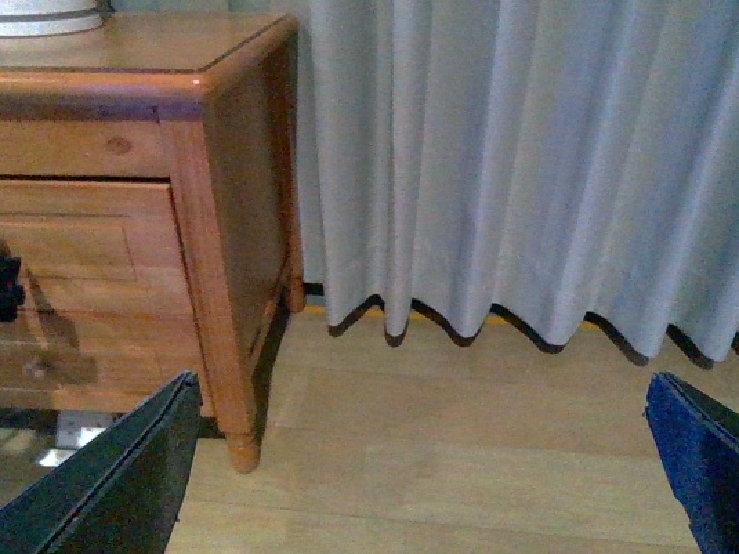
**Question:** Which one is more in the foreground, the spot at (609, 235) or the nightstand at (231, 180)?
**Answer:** nightstand at (231, 180)

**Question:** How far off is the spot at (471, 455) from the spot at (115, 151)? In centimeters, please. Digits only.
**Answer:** 57.8

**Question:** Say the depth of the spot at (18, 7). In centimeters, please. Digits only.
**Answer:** 60.1

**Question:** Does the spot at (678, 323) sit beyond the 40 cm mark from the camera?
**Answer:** Yes

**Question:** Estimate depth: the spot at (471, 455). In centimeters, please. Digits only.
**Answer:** 75.5

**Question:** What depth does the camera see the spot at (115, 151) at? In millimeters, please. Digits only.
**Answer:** 469

